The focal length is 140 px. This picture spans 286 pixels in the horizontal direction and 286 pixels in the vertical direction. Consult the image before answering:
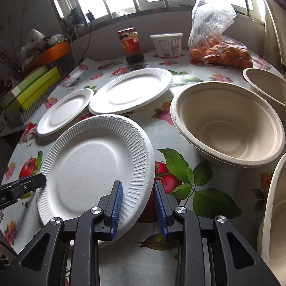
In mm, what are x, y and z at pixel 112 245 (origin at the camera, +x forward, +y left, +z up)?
(98, 27, -95)

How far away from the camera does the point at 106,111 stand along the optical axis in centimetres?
21.7

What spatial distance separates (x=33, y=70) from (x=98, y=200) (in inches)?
28.36

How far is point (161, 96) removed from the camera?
233mm

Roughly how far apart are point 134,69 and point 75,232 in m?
0.428

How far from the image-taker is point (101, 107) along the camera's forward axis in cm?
24.2

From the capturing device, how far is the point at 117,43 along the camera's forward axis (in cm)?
54.5

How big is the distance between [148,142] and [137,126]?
0.086 ft

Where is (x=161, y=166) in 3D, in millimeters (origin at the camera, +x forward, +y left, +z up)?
(145, -21, -25)

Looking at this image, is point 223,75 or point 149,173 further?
point 223,75

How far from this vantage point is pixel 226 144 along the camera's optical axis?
142 millimetres

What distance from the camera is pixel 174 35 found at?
1.086 feet

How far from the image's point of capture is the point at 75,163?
16.6 cm

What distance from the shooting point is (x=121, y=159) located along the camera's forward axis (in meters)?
0.148

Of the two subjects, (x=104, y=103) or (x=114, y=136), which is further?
(x=104, y=103)

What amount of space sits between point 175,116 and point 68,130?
162 millimetres

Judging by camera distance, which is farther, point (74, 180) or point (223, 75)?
point (223, 75)

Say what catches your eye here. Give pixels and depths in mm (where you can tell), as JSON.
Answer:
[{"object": "red-labelled jar", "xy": [131, 45], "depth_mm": 374}, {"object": "big beige bowl", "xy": [227, 122], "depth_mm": 160}, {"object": "smaller bowl", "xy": [274, 92]}, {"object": "white tub", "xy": [165, 44], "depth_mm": 362}]
